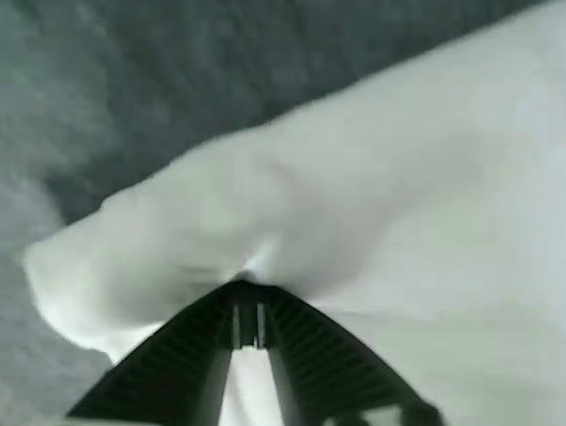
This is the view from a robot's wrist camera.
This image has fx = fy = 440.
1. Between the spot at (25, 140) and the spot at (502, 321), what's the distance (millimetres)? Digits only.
136
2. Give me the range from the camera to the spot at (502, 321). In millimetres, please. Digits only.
136
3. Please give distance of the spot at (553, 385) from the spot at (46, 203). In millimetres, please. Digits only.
168
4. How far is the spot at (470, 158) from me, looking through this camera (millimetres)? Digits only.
104
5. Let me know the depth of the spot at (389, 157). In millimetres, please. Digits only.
102
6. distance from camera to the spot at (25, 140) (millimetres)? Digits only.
92
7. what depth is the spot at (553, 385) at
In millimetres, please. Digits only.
155
